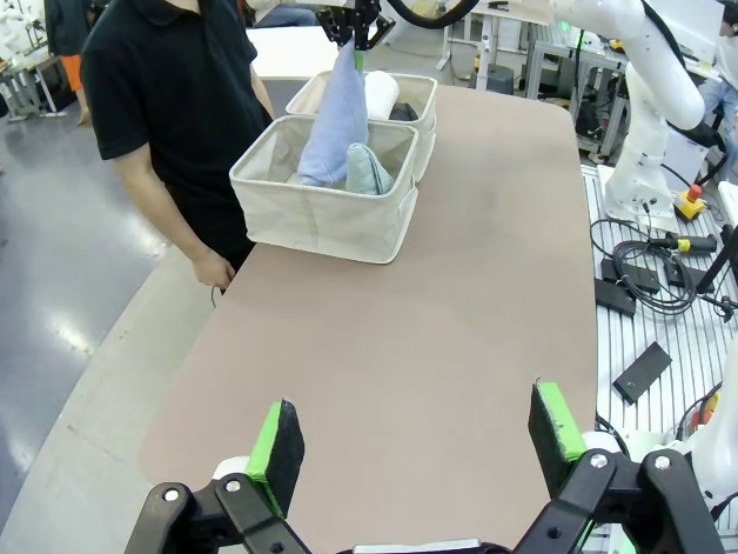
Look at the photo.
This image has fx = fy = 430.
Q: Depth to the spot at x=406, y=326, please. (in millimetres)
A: Approximately 627 millimetres.
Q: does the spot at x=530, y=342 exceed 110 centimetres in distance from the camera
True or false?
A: False.
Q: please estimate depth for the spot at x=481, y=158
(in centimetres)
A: Around 90 centimetres.
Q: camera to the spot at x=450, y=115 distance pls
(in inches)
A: Around 40 inches.
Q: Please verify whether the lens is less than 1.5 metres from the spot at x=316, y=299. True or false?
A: True.
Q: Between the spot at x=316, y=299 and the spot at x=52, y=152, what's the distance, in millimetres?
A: Straight line: 3598 millimetres.
